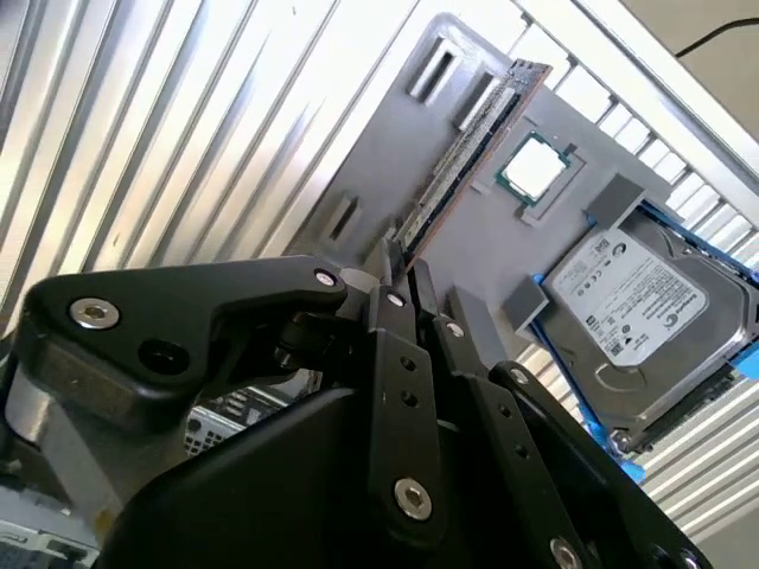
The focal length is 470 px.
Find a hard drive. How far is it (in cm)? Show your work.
Location: (646, 320)
Edges: (570, 374), (723, 263)
Size in pixels = √((723 - 570)² + (374 - 263)²) = 189 px
Actual size ≈ 10.1 cm
Depth = focal length · actual size / size in pixels = 470 · 10.1 / 189 = 25.1 cm
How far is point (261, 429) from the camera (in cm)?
7.1
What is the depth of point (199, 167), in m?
0.32
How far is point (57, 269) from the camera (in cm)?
35.1
